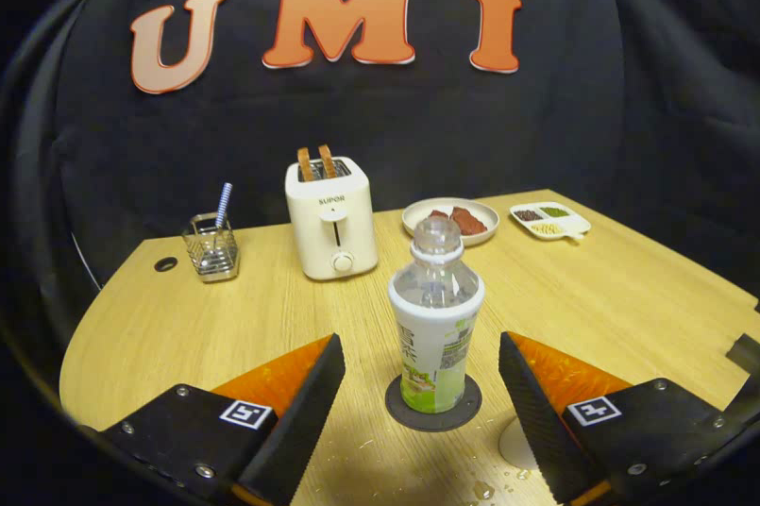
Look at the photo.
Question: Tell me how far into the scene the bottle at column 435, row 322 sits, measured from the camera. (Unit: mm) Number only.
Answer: 157

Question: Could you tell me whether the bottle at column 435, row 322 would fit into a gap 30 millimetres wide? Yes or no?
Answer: No.

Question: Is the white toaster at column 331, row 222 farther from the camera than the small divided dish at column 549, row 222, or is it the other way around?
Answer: small divided dish

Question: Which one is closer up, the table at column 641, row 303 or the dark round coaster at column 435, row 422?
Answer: dark round coaster

